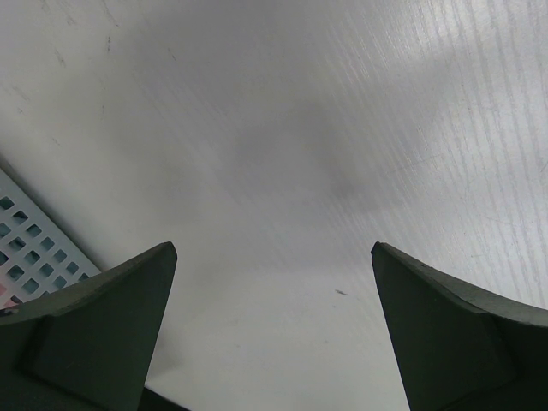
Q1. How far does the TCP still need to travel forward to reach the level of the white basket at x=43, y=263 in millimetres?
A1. 17

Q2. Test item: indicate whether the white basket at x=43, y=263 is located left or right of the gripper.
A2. left

